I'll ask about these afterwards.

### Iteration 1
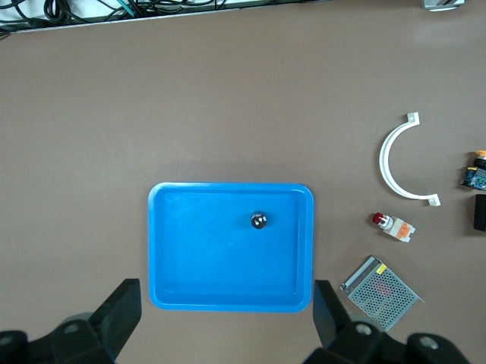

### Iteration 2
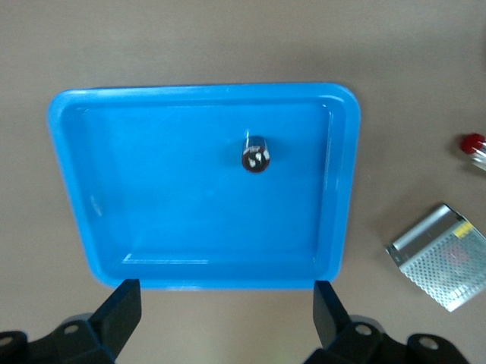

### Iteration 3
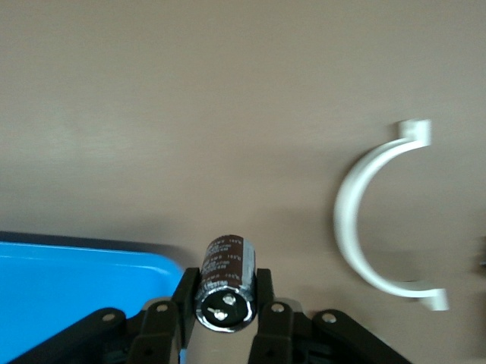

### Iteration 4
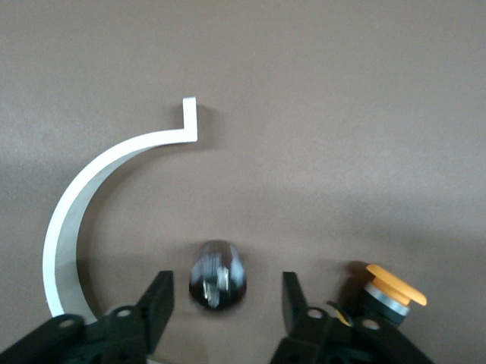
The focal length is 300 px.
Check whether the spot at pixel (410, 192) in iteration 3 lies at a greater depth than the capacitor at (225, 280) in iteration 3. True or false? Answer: True
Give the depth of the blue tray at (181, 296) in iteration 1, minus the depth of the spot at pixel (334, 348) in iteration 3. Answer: 51.9 cm
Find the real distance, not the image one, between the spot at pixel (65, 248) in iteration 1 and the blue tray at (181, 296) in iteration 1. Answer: 27.3 cm
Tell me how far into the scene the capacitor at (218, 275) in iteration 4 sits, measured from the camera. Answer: 14.7 cm
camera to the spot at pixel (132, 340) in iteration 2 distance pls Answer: 48.5 cm
